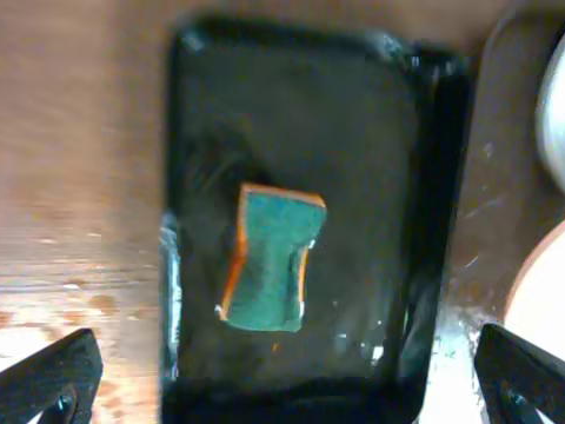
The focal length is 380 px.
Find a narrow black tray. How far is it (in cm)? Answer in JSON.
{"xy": [332, 110], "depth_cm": 26.9}
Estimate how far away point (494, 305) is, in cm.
32.4
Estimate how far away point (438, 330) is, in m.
0.318
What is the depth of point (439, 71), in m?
0.261
